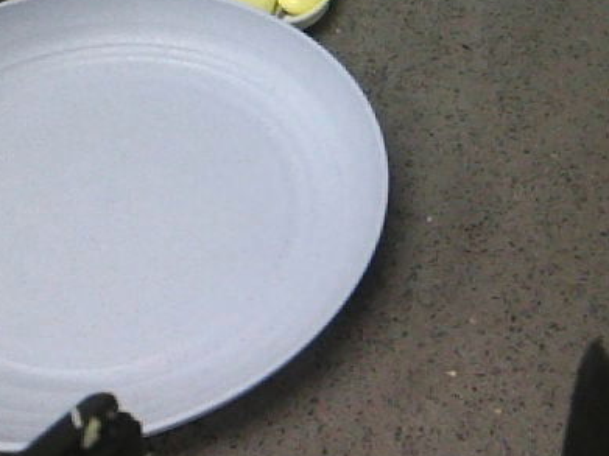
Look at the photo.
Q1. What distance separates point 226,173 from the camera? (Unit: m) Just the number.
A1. 0.332

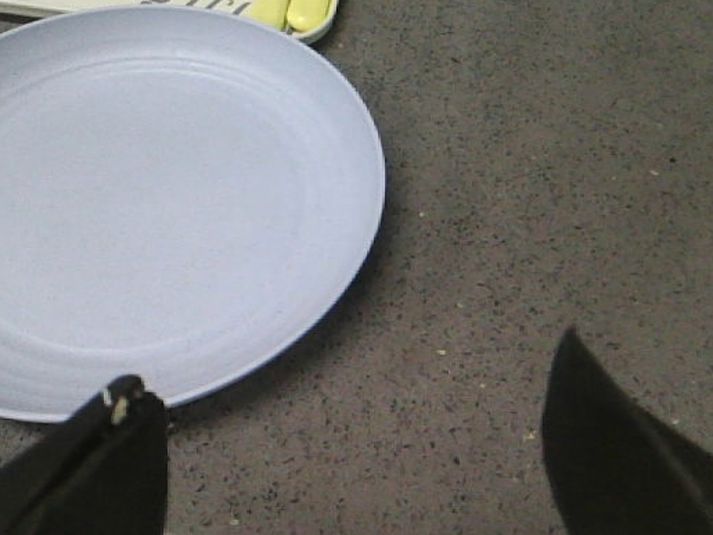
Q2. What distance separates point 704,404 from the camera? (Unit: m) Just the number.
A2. 0.276

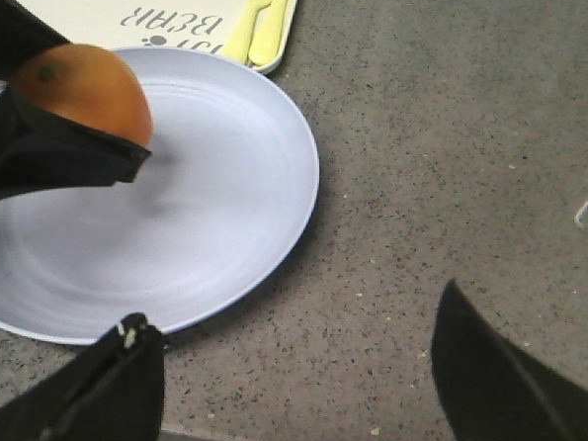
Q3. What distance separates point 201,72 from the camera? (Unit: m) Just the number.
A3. 0.352

